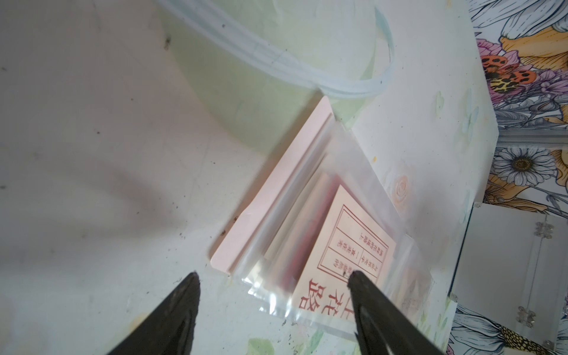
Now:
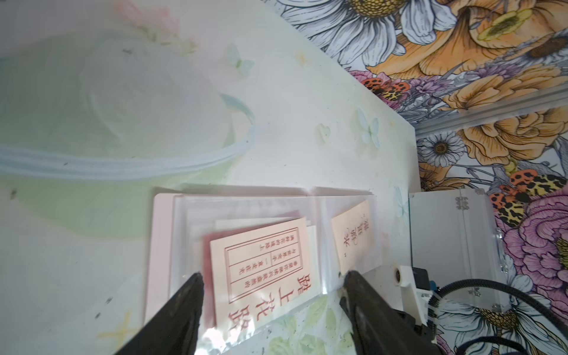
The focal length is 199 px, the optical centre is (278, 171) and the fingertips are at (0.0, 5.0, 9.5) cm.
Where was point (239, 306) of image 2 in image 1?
[320, 280]
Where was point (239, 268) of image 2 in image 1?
[340, 238]
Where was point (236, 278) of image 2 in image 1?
[333, 246]
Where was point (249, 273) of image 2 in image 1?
[342, 253]
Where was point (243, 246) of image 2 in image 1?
[353, 220]
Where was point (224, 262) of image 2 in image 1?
[336, 218]
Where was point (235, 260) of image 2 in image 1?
[342, 226]
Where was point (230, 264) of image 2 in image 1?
[338, 227]
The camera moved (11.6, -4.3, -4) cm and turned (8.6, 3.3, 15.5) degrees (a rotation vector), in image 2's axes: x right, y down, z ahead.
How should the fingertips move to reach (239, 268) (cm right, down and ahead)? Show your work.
In image 1: (340, 238)
Lens distortion: small
With the camera's turn undone = (340, 238) rotated by (-8.6, -3.3, -15.5) degrees = (351, 252)
Shift in x = 351 − 239 = 112 px
Pixels from centre = 351 − 278 = 73 px
Depth = (focal length × move right − pixels from centre × move ahead) / shift = (199 × 11.6 − 73 × (-4)) / 112 = (2308.4 − (-292)) / 112 = 2600.4 / 112 = 23.2 cm
Right of the camera ≈ -4.5 cm
Down from the camera ≈ 10.5 cm
From the fingertips = (right, down, depth) − fingertips = (-4.5, 10.5, 23.2) − (0.0, 5.0, 9.5) = (-4.5, 5.5, 13.7) cm
Would the fingertips close on that exact spot? no
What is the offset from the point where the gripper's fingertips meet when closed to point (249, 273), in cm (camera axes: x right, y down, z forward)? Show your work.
In image 1: (342, 253)
Lens distortion: small
With the camera's turn undone = (342, 253) rotated by (-8.6, -3.3, -15.5) degrees = (358, 268)
Shift in x = 358 − 249 = 109 px
Pixels from centre = 358 − 278 = 80 px
Depth = (focal length × move right − pixels from centre × move ahead) / shift = (199 × 11.6 − 80 × (-4)) / 109 = (2308.4 − (-320)) / 109 = 2628.4 / 109 = 24.1 cm
Right of the camera ≈ -3.4 cm
Down from the camera ≈ 11.5 cm
From the fingertips = (right, down, depth) − fingertips = (-3.4, 11.5, 24.1) − (0.0, 5.0, 9.5) = (-3.4, 6.5, 14.6) cm
Would the fingertips close on that exact spot? no
